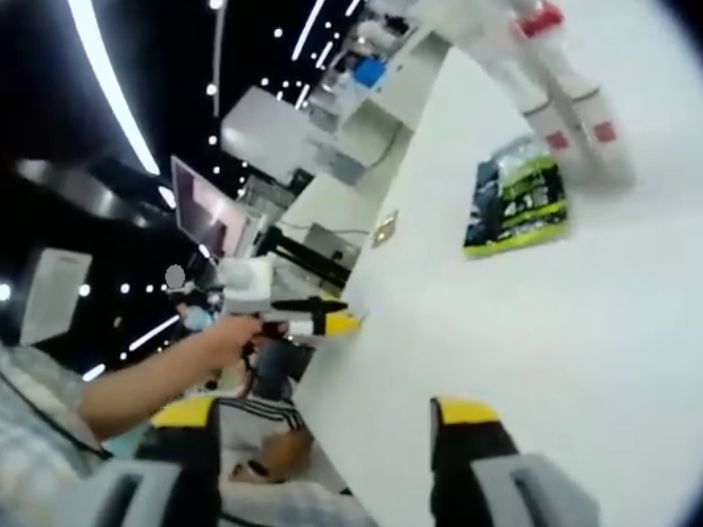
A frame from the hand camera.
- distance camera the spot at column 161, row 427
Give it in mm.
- The camera is 70 mm from the spot at column 161, row 427.
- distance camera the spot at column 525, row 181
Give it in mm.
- The camera is 222 mm from the spot at column 525, row 181.
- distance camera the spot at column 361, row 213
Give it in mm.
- The camera is 2106 mm from the spot at column 361, row 213.
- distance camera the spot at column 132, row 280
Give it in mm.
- The camera is 3606 mm from the spot at column 132, row 280.
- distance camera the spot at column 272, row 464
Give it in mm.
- The camera is 465 mm from the spot at column 272, row 464.
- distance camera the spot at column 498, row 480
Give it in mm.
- The camera is 46 mm from the spot at column 498, row 480.
